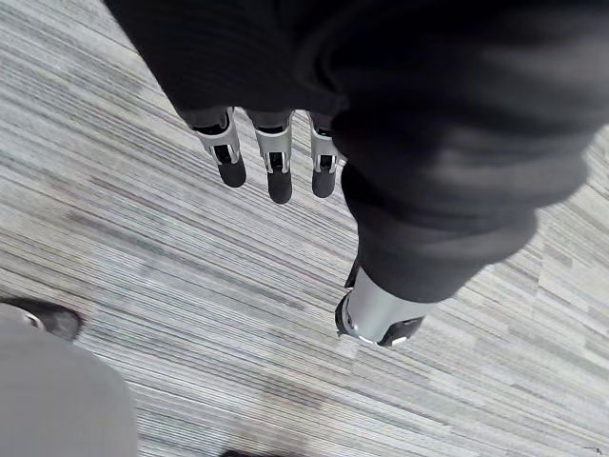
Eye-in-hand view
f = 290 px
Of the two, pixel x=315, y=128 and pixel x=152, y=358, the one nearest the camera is pixel x=315, y=128.
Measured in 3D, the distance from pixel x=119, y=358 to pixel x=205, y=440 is 20 cm.
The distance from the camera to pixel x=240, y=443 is 52 cm.
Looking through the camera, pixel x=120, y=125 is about 48 cm away.
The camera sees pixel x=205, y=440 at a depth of 50 cm.
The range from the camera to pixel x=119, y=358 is 46 cm.
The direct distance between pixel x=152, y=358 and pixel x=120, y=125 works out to 39 cm.
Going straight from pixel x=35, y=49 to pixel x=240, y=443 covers 74 cm.
